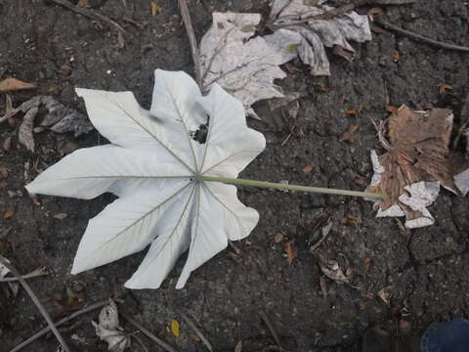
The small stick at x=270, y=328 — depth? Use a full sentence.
The estimated depth of the small stick at x=270, y=328 from the camera is 83.9cm.
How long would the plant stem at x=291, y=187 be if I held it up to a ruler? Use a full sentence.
The true length of the plant stem at x=291, y=187, not its pixel size, is 23.4cm.
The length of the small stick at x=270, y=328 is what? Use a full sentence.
Along its longest axis, the small stick at x=270, y=328 measures 5.8cm.
